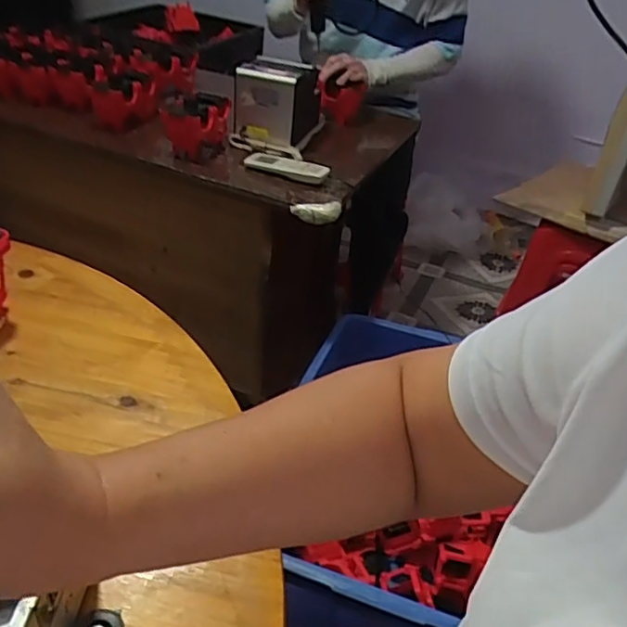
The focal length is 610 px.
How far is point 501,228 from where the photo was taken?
243.6cm

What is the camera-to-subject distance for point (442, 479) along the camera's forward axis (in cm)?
30.8

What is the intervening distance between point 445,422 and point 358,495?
0.056m

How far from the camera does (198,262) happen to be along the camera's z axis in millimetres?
1347

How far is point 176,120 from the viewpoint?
3.638 feet

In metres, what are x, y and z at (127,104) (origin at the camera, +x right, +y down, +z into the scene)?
(-0.376, -0.423, 1.223)

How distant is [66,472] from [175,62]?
139.9 cm

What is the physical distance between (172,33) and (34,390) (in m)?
1.698

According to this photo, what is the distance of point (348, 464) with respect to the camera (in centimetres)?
28.3

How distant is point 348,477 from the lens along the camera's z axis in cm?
28.8

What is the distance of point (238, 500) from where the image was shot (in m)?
0.244

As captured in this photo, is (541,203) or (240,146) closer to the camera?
(240,146)

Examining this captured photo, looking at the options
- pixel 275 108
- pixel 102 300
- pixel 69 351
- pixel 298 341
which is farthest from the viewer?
pixel 298 341

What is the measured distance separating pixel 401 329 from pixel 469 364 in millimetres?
1010

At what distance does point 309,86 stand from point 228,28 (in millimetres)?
967

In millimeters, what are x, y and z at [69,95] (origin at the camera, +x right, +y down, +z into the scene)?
(-523, -467, 1295)

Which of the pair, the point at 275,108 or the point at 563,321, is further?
the point at 275,108

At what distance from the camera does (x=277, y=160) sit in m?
1.156

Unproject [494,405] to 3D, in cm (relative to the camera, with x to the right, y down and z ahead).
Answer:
(7.9, 4.0, 26.2)

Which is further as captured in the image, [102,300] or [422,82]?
[422,82]

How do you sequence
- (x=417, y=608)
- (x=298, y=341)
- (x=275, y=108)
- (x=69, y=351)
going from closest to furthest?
1. (x=69, y=351)
2. (x=417, y=608)
3. (x=275, y=108)
4. (x=298, y=341)

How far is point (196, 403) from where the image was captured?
1.778 feet

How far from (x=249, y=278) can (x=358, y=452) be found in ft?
3.509
